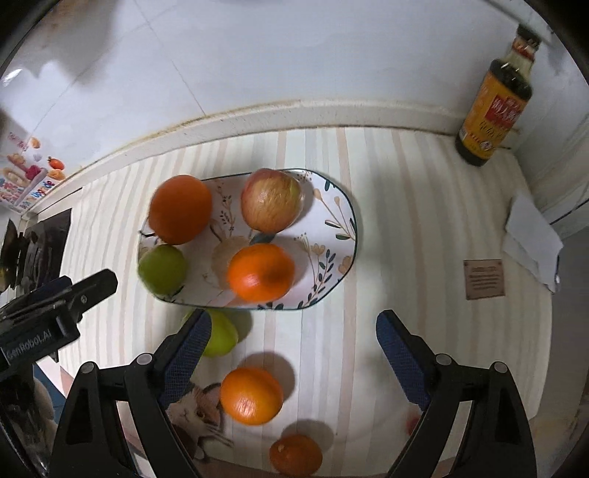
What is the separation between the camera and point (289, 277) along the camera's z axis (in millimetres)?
194

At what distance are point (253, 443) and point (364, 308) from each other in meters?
0.207

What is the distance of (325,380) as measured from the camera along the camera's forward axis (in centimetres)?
20.6

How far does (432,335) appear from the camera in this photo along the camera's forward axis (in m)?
0.200

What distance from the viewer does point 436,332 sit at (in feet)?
0.654

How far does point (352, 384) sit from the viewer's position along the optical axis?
0.658 feet

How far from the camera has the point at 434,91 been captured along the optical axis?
0.668ft

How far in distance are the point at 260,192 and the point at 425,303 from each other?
202 millimetres

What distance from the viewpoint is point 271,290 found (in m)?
0.186

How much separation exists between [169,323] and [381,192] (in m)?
0.307

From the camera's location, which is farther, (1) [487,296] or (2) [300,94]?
(2) [300,94]

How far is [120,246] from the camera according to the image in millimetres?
293

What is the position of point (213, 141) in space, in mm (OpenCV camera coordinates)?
(-126, -172, 314)

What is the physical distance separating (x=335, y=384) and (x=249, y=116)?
0.348 meters

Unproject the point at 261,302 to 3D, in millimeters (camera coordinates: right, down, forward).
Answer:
(-30, 50, 211)

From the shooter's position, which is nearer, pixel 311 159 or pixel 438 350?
pixel 438 350

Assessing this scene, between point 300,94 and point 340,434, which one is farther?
point 300,94
